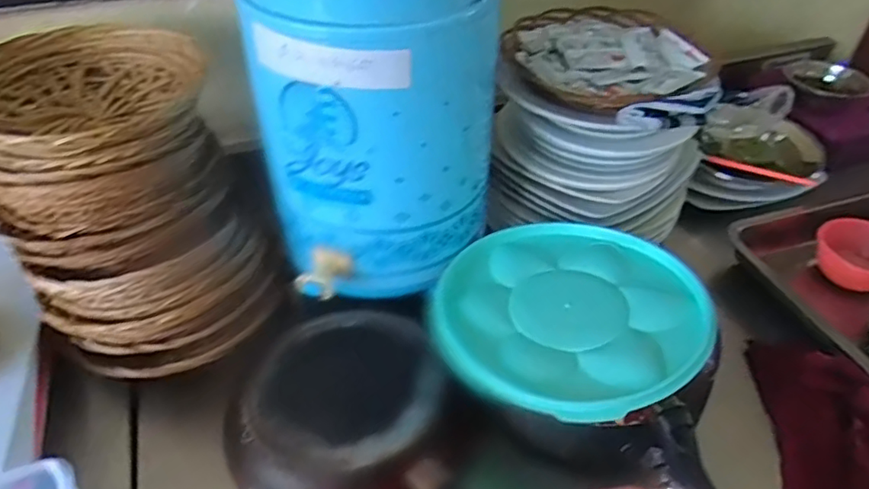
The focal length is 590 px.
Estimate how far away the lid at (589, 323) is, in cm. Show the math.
Edges: (427, 323), (717, 323)
Real size: about 27.4 cm
Size in the image = 717 - 427 = 290 px
Depth = focal length * real size / size in the image = 590 * 27.4 / 290 = 55.7 cm
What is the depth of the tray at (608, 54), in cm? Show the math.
Edges: (506, 59), (715, 61)
Real size: about 23.7 cm
Size in the image = sqrt((715 - 506)^2 + (61 - 59)^2) = 209 px
Depth = focal length * real size / size in the image = 590 * 23.7 / 209 = 66.9 cm
